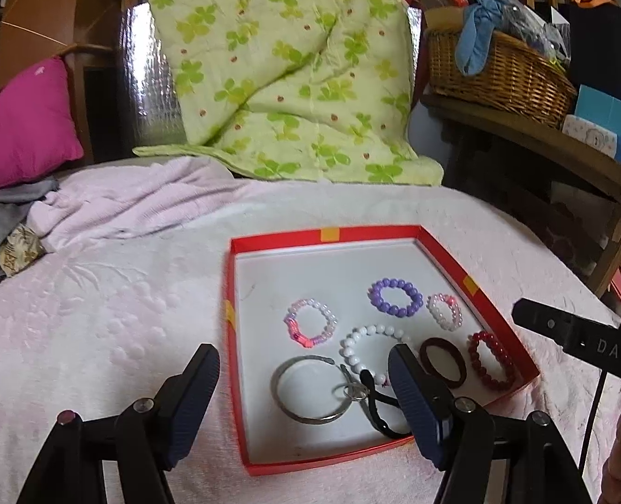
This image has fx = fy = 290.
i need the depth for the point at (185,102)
27.6 in
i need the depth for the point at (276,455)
6.2 in
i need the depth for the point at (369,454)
6.2 in
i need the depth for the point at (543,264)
15.9 in
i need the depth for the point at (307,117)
29.1 in
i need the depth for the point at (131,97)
28.4 in
